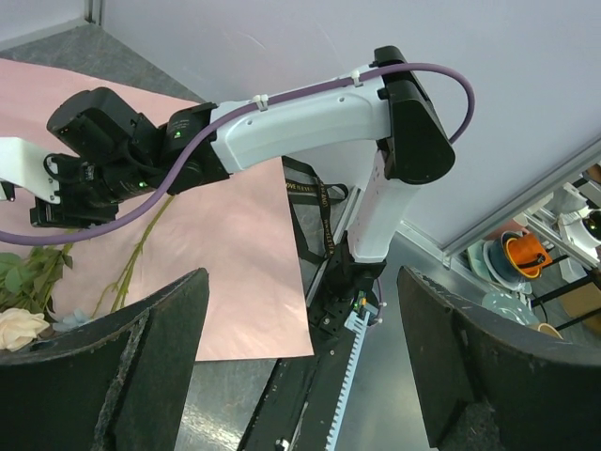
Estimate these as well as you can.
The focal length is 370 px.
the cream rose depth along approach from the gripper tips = 8 cm
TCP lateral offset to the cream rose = left 30 cm
